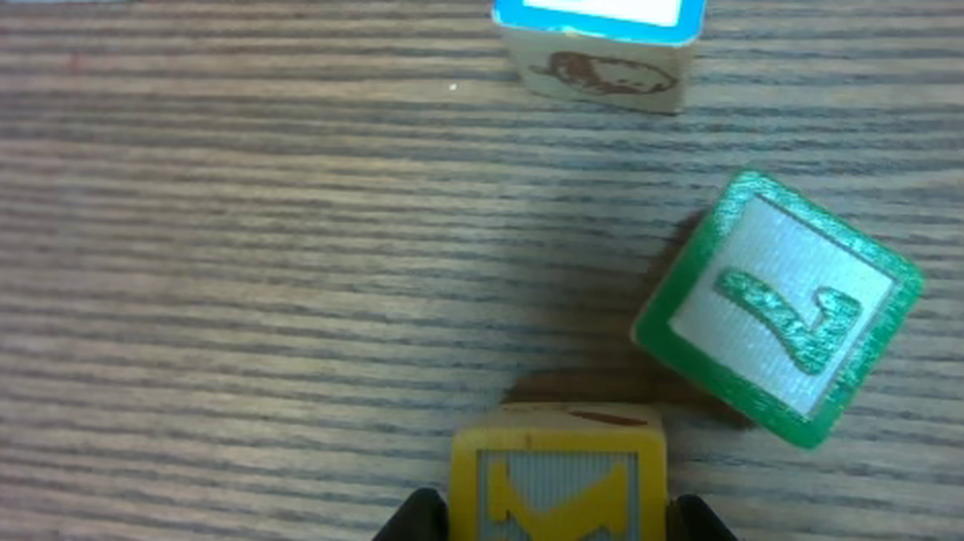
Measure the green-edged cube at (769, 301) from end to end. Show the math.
Physical span ~ 2.9 cm
Opposite edges: (685, 248), (871, 366)
Span in pixels = sqrt((871 - 685)**2 + (366 - 248)**2) = 220 px
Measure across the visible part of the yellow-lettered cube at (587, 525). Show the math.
Physical span ~ 2.8 cm
Opposite edges: (450, 525), (664, 525)
Span in pixels = 664 - 450 = 214 px
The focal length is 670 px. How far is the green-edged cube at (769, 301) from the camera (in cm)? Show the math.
Depth = focal length * physical span / span in pixels = 670 * 2.9 / 220 = 8.8 cm
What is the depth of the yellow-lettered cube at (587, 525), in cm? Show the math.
Depth = focal length * physical span / span in pixels = 670 * 2.8 / 214 = 8.8 cm
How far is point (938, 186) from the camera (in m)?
0.118
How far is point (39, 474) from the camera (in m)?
0.130
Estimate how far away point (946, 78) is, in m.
0.119
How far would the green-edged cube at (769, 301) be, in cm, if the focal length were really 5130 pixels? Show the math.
Depth = focal length * physical span / span in pixels = 5130 * 2.9 / 220 = 67.6 cm
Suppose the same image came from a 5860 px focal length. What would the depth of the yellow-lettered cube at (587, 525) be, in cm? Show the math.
Depth = focal length * physical span / span in pixels = 5860 * 2.8 / 214 = 76.7 cm
